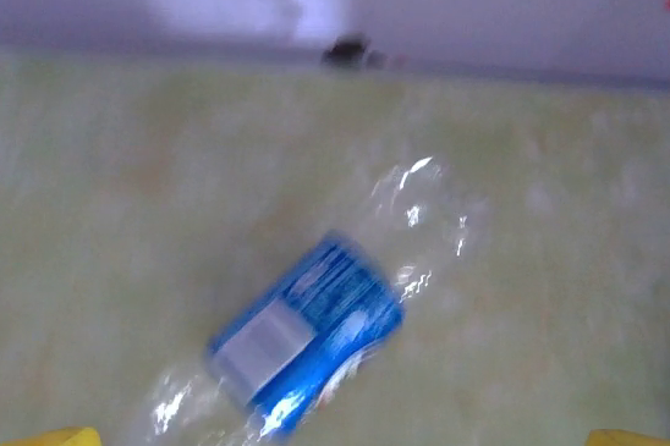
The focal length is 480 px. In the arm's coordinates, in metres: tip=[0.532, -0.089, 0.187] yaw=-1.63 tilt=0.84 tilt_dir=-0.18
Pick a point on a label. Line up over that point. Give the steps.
Label: at (281, 358)
Going straight down, the gripper lands at: (296, 426)
Gap right in the picture ≈ -0.011 m
Gap up in the picture ≈ 0.027 m
Picture right, in the arm's axes = (cos(yaw), sin(yaw)) = (cos(-1.63), sin(-1.63)) = (-0.059, -0.998)
Picture up, in the arm's axes = (-sin(yaw), cos(yaw)) = (0.998, -0.059)
Move = gap right * picture right + gap up * picture up = -0.011 * (-0.059, -0.998) + 0.027 * (0.998, -0.059) = (0.028, 0.009) m
Goal = tip + move = (0.532, -0.089) + (0.028, 0.009) = (0.560, -0.080) m
Length of the move = sqrt(0.028^2 + 0.009^2) = 0.029 m
Lined up before the move (within 0.02 m)? 0.029 >= 0.02, so no
